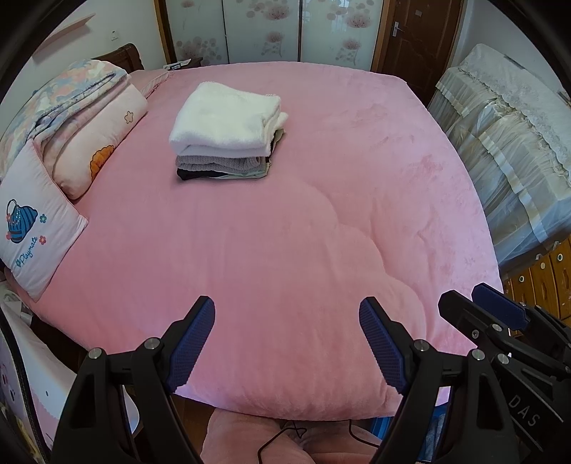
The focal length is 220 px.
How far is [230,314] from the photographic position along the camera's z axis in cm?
41.1

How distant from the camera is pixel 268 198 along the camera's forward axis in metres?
0.541

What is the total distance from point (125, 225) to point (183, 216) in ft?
0.657

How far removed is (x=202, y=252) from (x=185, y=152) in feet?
0.863

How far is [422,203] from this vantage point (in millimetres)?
538

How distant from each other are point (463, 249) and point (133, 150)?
3.986ft

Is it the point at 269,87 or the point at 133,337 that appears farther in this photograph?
the point at 269,87

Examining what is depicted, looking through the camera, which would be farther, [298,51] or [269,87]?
[298,51]

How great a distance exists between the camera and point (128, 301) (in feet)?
1.380

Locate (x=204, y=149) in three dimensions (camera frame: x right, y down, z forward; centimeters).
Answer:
(-19.1, -22.5, 48.2)

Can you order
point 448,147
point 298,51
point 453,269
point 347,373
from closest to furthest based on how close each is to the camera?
point 347,373
point 453,269
point 448,147
point 298,51

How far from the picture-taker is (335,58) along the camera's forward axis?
1507mm

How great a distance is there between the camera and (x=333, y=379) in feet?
1.148

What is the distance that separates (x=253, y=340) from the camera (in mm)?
389

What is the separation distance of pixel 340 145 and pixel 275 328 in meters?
0.578

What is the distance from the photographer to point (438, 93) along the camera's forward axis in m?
1.249

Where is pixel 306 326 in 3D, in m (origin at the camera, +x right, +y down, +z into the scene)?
(0.045, 0.164, 0.401)

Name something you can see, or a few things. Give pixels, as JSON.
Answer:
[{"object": "lace-draped cabinet", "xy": [500, 142]}, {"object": "small embroidered cushion", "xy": [36, 235]}, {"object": "floral quilt", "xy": [71, 106]}]
